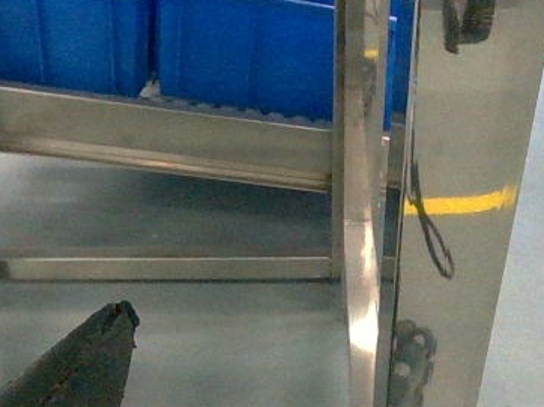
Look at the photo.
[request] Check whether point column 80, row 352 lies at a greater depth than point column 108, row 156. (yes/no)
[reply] No.
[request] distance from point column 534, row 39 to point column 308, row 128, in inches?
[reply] 27.8 inches.
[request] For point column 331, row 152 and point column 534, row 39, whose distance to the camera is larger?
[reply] Point column 331, row 152.
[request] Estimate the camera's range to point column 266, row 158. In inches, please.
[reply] 35.1 inches.
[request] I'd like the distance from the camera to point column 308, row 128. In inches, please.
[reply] 33.9 inches.
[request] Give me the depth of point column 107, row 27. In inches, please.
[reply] 33.3 inches.
